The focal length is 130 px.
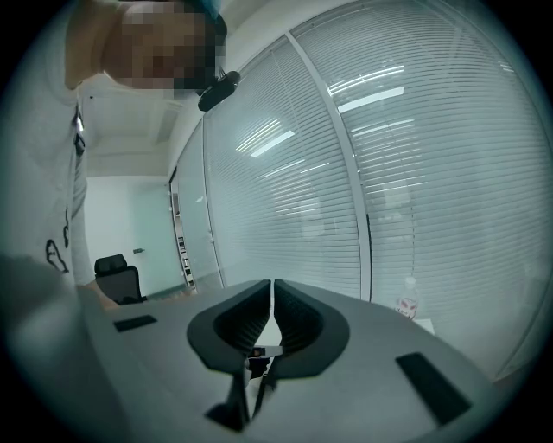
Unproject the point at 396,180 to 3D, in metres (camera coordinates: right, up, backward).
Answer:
(0.386, 0.124, -0.329)

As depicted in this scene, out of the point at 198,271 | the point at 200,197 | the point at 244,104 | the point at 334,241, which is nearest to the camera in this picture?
the point at 334,241

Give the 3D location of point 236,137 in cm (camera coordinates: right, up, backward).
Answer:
(-27.7, 54.9, -77.7)

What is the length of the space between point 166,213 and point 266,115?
2807 millimetres

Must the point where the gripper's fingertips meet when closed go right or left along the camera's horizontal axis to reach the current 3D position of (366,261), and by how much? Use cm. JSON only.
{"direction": "right", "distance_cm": 31.3}

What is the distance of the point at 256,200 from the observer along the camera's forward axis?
2.350 feet

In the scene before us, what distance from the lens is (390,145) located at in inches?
12.62

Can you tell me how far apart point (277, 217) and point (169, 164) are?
9.438 ft

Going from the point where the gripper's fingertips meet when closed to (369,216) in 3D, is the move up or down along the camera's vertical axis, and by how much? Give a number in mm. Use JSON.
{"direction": "up", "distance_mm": 59}

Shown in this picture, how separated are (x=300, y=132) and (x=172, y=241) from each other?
9.749 ft

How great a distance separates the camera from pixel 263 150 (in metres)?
0.65

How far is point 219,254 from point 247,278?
1.228ft

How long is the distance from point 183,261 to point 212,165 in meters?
2.34

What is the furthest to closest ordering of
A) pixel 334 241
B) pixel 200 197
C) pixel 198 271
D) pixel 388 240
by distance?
pixel 198 271 → pixel 200 197 → pixel 334 241 → pixel 388 240

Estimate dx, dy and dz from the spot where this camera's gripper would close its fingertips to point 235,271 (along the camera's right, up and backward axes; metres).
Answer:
(-0.310, -0.346, -0.817)

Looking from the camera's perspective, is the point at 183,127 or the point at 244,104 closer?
the point at 244,104

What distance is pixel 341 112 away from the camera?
1.298 feet

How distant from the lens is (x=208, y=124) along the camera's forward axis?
1.02 meters

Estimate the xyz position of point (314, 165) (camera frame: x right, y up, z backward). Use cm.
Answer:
(15.0, 21.7, -50.4)

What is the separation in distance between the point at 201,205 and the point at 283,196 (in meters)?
0.94

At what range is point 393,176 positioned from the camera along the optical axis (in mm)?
332

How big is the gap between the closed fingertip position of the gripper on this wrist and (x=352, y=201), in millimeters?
444

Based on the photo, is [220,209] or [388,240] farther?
[220,209]

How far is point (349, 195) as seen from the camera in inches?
17.21

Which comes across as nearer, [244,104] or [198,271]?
[244,104]

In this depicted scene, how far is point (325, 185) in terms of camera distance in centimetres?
48.8

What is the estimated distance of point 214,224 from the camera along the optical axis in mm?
1033
